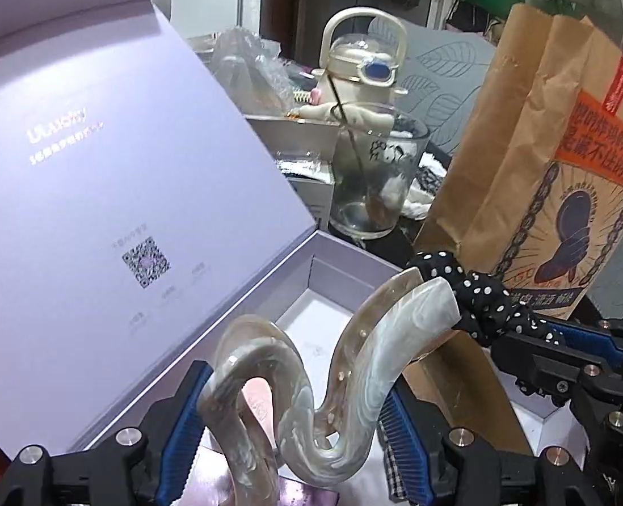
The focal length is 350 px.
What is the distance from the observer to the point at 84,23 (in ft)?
0.500

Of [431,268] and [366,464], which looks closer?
[431,268]

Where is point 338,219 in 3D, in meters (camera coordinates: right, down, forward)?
(0.025, -0.031, 0.323)

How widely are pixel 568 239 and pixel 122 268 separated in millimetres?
278

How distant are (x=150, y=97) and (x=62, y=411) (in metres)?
0.171

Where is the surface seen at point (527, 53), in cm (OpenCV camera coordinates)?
(12.7, -11.9, 15.0)

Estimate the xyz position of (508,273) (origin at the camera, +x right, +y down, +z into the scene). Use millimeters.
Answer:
(136, 12, 214)

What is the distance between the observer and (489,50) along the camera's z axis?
19.73 inches

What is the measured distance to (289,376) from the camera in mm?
96

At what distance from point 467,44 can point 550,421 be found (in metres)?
0.646

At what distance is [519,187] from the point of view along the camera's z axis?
0.175 metres

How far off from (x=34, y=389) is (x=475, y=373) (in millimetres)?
207

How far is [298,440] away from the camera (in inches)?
3.67

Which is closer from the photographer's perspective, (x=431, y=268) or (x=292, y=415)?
(x=292, y=415)

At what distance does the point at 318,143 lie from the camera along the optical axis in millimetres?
268

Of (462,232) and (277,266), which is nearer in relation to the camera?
(277,266)

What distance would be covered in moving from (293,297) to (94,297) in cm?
14.3

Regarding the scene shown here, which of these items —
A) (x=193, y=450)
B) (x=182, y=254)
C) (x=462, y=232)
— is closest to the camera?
(x=193, y=450)

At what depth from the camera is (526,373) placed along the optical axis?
0.387 ft

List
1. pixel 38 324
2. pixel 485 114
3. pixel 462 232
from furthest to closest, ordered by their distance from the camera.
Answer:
pixel 462 232
pixel 485 114
pixel 38 324

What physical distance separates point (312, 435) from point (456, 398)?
9.0cm

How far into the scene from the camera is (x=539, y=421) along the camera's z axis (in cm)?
19.5

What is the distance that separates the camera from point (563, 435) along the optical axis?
161 millimetres
